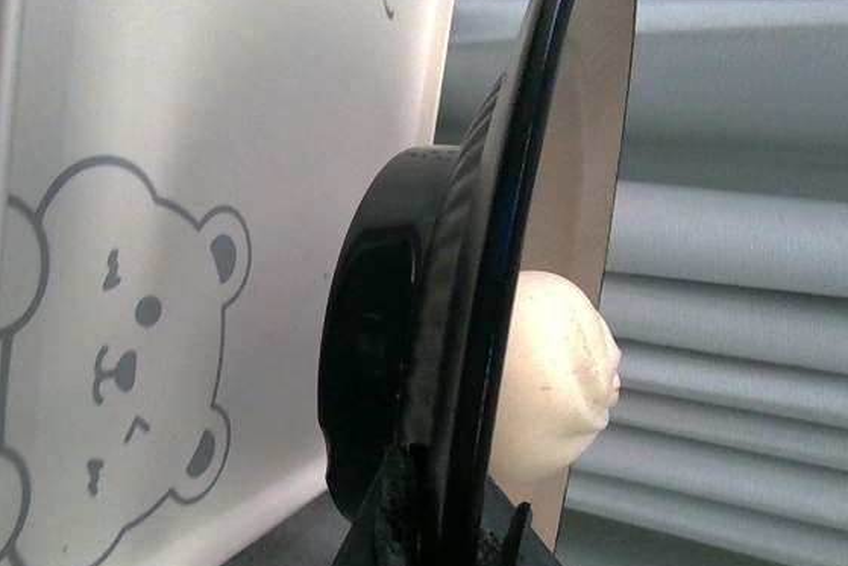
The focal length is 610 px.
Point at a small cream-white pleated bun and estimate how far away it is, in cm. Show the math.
Pixel: (560, 383)
Edge pixels: (546, 475), (575, 286)
Apparent size = √((575 − 546)² + (475 − 286)²) = 191 px
True size ≈ 4.8 cm
Distance = focal length × true size / apparent size = 610 × 4.8 / 191 = 15.3 cm
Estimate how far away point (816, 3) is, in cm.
31.3
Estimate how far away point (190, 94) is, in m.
0.172
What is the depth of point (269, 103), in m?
0.216
